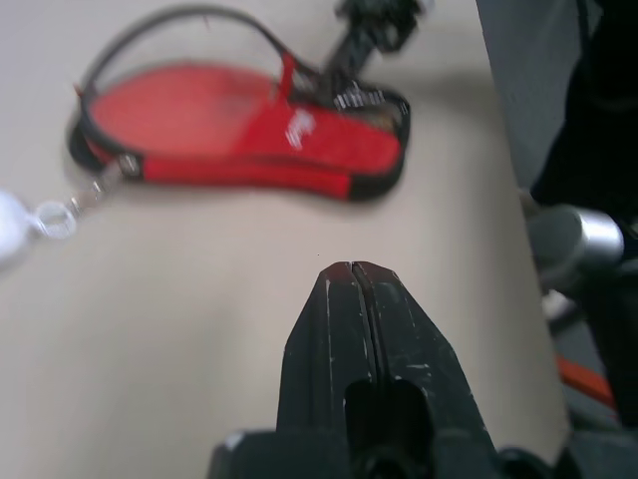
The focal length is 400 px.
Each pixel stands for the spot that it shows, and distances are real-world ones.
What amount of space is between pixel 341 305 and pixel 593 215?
45.6cm

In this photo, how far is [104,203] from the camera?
258 millimetres

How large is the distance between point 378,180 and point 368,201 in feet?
0.06

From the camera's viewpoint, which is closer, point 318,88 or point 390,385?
point 390,385

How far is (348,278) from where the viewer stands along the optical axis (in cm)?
8.1

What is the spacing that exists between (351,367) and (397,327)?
12mm

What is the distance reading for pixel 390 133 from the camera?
28.5 cm

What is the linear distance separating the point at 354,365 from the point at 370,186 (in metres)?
0.21

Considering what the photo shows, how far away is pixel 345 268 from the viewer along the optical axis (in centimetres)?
8.7

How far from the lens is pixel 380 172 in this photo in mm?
261

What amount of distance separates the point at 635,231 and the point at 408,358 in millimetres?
491

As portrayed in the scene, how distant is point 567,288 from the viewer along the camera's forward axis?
43.9 cm

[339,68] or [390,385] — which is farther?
[339,68]

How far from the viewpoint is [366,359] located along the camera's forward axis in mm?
63

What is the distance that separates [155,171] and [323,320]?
225 millimetres

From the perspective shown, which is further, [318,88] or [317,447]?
[318,88]

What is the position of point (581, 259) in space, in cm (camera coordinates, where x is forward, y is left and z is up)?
(40.3, -27.4, -1.7)

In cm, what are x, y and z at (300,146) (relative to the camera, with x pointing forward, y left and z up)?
(27.1, 1.2, 6.7)

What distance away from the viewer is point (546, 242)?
445 millimetres

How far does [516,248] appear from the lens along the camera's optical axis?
27.0cm

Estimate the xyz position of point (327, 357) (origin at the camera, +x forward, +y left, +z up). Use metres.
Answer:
(0.063, -0.001, -0.018)
